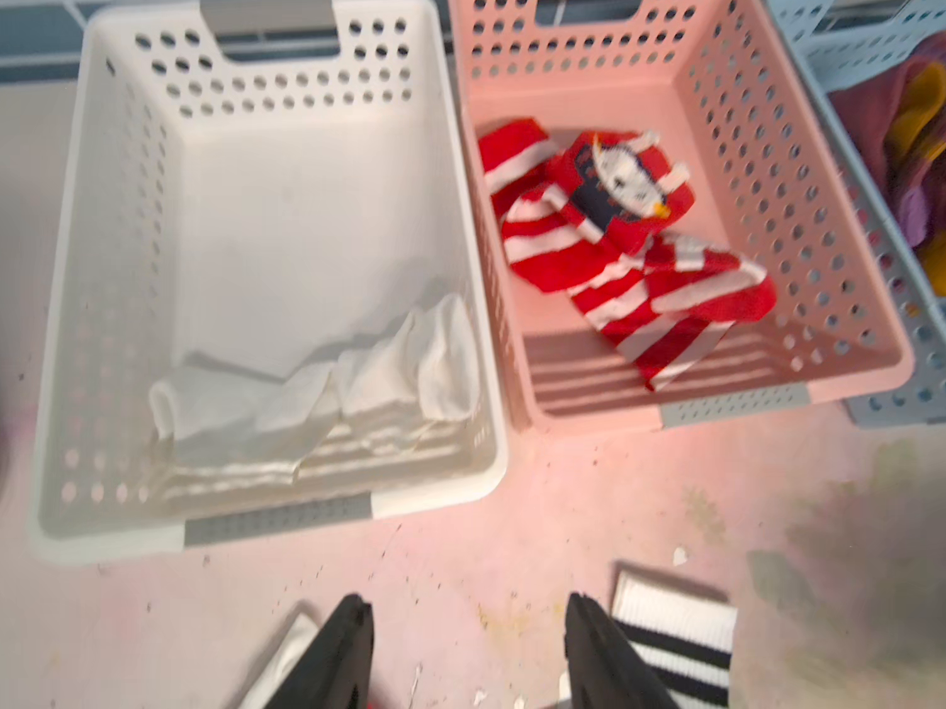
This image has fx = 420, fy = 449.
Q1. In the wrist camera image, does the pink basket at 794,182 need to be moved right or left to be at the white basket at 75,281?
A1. left

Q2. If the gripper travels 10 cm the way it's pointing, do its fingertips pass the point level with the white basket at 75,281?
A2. no

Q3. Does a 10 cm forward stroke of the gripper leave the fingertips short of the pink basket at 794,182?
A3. yes

